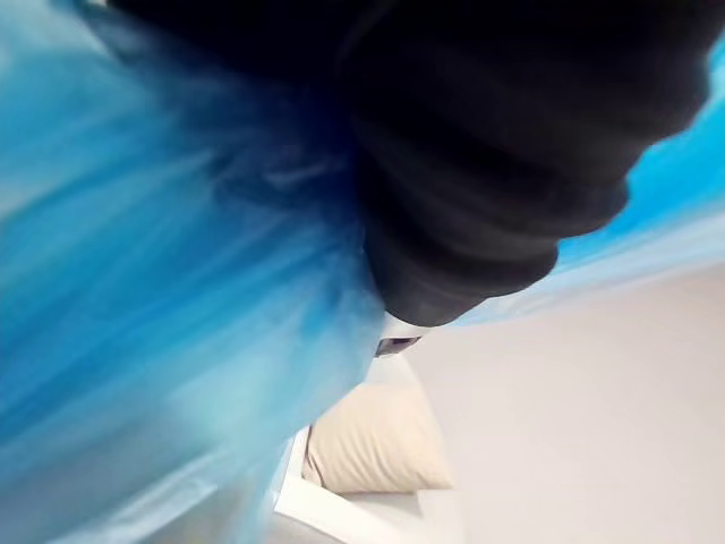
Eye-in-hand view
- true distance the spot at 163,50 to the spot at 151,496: 0.151 m.
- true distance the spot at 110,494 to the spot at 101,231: 0.103 m.
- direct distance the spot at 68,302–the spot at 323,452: 0.808 m.
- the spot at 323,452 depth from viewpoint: 0.781 m.
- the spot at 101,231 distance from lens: 0.073 m.
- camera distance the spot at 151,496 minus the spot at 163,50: 0.064 m.
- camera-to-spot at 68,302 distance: 0.072 m.
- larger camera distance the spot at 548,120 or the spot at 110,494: The spot at 110,494.
